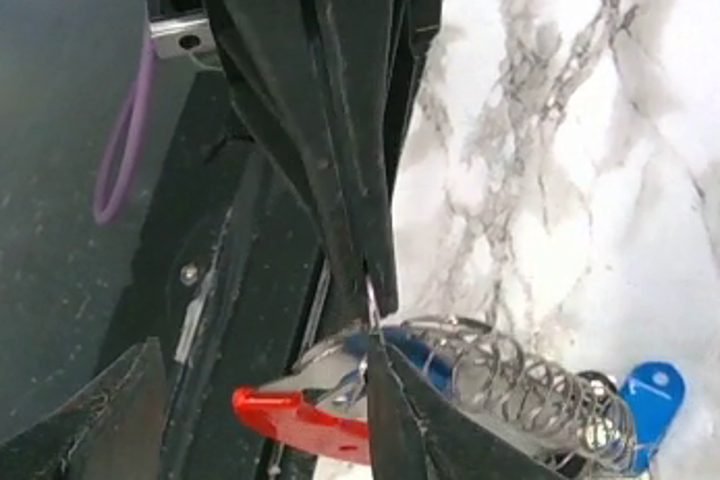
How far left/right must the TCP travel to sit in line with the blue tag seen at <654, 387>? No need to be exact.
0.14m right
